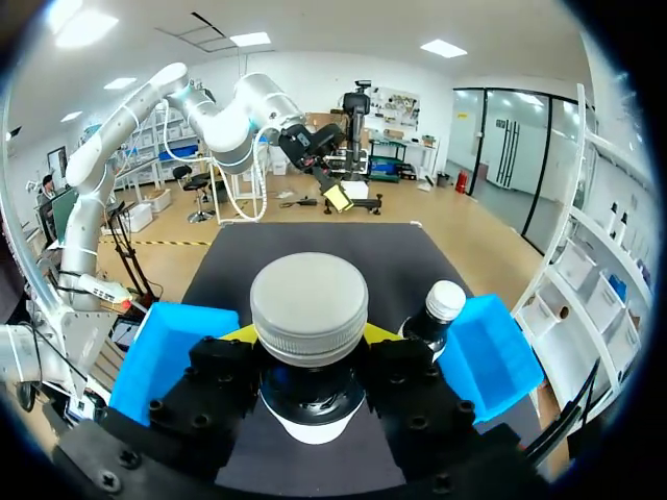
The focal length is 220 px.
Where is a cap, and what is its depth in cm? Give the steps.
Pixel: (309, 297)
Edges: (251, 310), (367, 310)
Apparent span = 367 - 251 = 116 px
Physical span ≈ 4.3 cm
Depth = focal length × physical span / apparent span = 220 × 4.3 / 116 = 8.2 cm
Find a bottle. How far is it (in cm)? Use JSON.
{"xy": [445, 299], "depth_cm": 18.4}
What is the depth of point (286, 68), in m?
3.142
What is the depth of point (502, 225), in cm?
266.4
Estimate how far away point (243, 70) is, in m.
3.050
